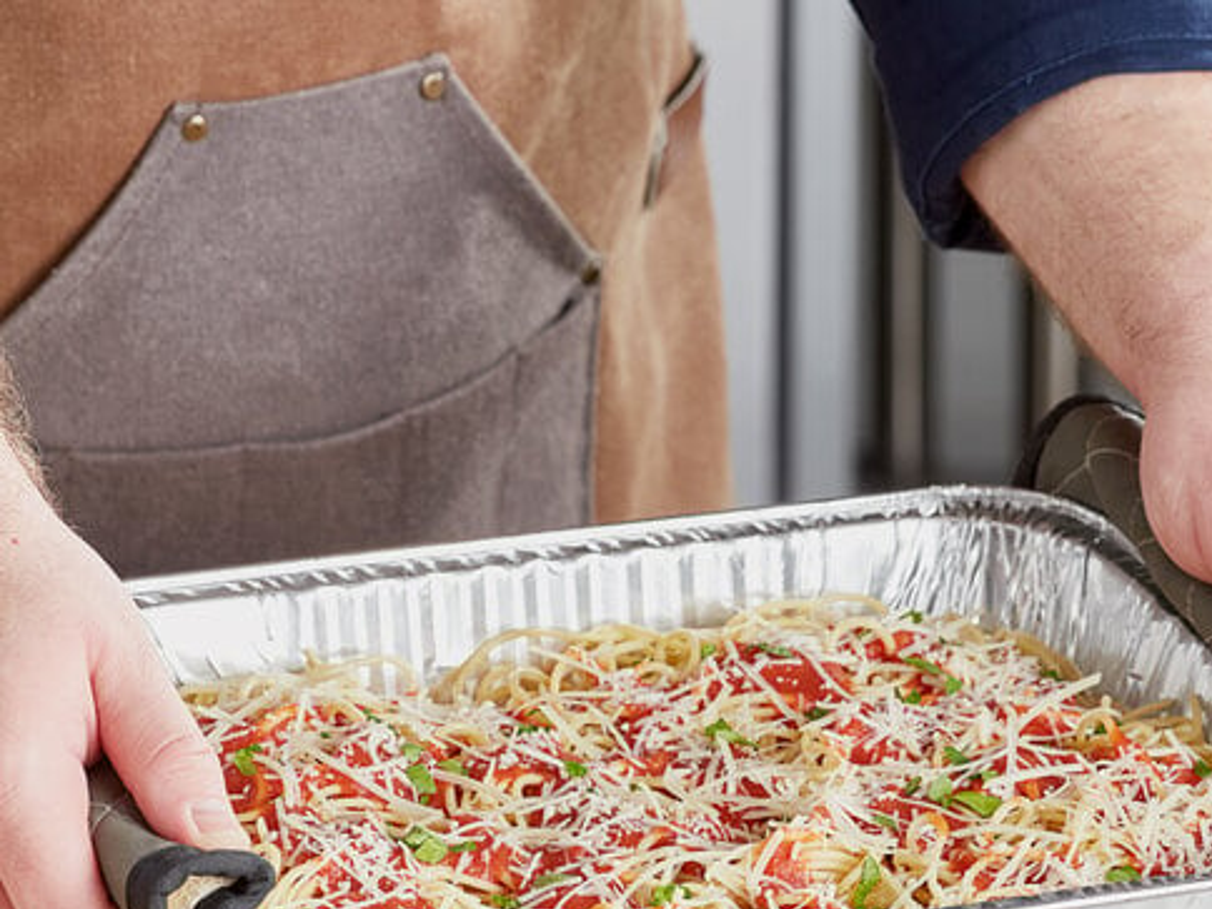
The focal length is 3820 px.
**Compute the depth of the apron pocket at [356, 474] in camera coordinates. In m, please. Just the number.**
1.26

**Along the viewing direction, how far away is the point at [349, 294] in m? Just the number.**
1.23

**Find the difference in distance from the camera, the point at [602, 487] versus the point at [1128, 196]. In m, please. Just the number.**
0.22

**Camera distance of the point at [672, 689] in m? Just the number.**
1.09

**need distance the point at [602, 487] to the apron pocket at [356, 474]
In m, please. Just the number.**
0.14

**Based on this photo, what's the distance between the point at [349, 294] and the point at [672, 689] in m? Just the number.**
0.22

